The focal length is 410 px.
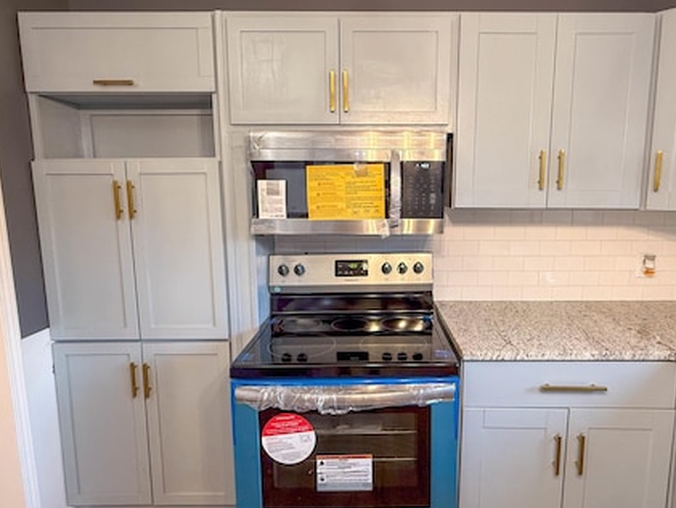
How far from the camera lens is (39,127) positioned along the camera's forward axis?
1812 millimetres

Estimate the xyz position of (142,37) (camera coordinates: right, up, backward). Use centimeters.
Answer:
(-77, 87, -170)

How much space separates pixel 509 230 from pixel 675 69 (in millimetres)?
920

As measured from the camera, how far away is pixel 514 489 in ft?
5.05

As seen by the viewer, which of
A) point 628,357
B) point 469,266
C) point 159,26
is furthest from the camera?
point 469,266

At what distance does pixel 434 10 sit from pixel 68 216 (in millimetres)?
1848

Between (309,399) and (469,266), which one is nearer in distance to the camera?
(309,399)

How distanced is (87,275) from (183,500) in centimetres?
109

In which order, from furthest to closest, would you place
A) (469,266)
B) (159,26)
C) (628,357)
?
(469,266), (159,26), (628,357)

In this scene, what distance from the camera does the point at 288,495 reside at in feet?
4.96

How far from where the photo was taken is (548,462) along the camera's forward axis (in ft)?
4.92

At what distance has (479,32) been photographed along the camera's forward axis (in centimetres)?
158

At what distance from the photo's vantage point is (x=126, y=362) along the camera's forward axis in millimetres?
1902

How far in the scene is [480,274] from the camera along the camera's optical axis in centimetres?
203

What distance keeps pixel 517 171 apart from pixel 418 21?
0.73 meters

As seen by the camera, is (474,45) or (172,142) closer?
(474,45)

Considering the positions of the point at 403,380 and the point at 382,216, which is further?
the point at 382,216

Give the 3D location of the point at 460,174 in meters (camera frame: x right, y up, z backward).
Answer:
(0.54, 0.35, -1.71)

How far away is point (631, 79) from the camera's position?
61.4 inches

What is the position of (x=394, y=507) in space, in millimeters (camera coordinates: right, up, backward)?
(212, -894, -1484)

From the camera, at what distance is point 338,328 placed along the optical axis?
6.07 ft

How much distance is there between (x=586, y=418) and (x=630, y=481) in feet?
1.00

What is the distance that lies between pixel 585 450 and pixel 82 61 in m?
2.47
